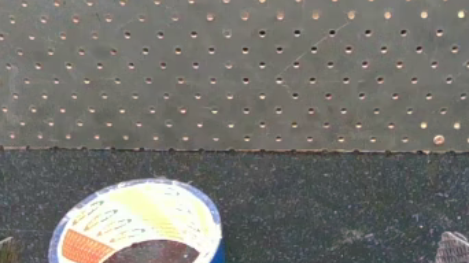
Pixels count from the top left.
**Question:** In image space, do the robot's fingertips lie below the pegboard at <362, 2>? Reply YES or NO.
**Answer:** YES.

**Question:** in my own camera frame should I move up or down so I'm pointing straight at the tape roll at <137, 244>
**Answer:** Down from the camera's view.

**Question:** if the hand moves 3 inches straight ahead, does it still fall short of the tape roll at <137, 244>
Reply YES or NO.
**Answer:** YES

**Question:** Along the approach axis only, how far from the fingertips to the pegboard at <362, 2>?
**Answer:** It's 9.4 inches.

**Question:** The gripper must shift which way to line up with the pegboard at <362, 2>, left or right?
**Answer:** Hmm, right.

